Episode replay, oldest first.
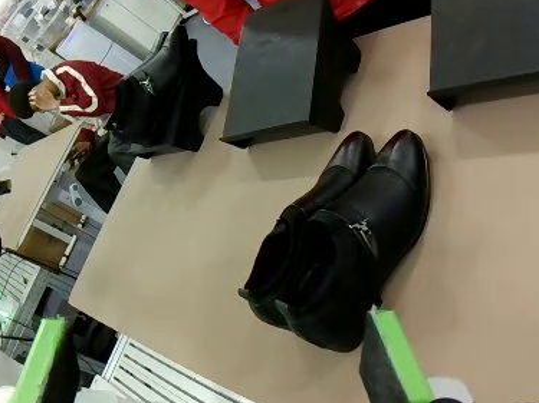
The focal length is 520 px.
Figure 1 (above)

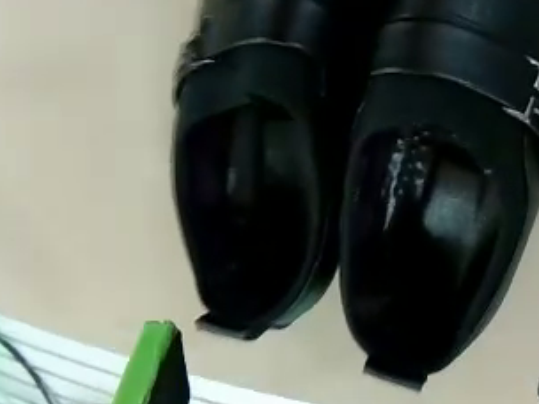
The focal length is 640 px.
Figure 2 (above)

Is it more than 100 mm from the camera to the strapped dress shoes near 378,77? yes
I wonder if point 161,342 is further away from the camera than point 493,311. no
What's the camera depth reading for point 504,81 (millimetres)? 195
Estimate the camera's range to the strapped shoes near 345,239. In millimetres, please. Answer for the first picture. 523
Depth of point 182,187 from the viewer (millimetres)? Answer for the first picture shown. 1039
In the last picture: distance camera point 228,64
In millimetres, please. 225
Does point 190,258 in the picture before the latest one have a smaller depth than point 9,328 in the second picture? no
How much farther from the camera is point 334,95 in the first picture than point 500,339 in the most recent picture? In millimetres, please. 448
